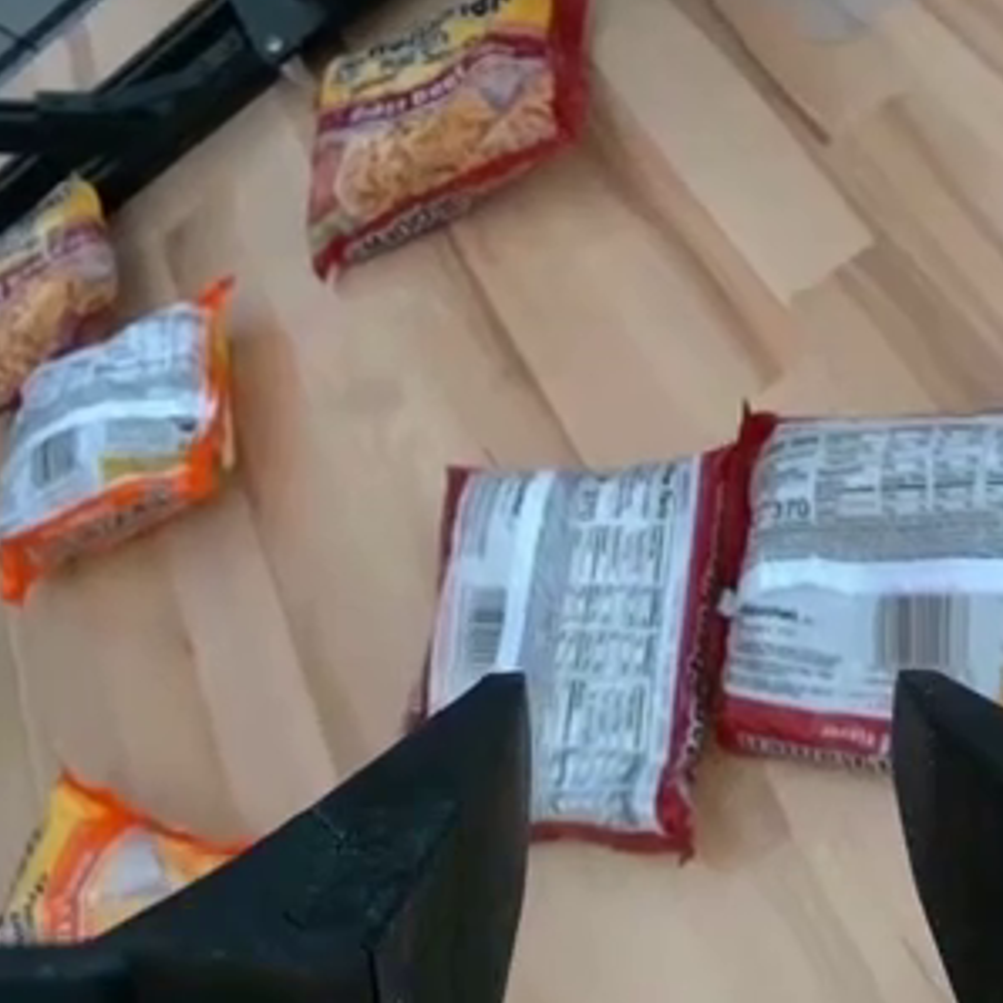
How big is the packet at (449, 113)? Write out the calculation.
Real span ≈ 13.3 cm
Edges: (313, 177), (585, 51)
Span in pixels = √((585 − 313)² + (177 − 51)²) = 300 px
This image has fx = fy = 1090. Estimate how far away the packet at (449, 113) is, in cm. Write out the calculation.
Distance from the camera = focal length × real span ÷ span in pixels = 1090 × 13.3 ÷ 300 = 48.3 cm
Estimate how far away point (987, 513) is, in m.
0.311
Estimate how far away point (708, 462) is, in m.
0.365
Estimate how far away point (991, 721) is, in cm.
9.2
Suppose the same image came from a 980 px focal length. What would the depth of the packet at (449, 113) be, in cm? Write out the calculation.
Distance from the camera = focal length × real span ÷ span in pixels = 980 × 13.3 ÷ 300 = 43.4 cm
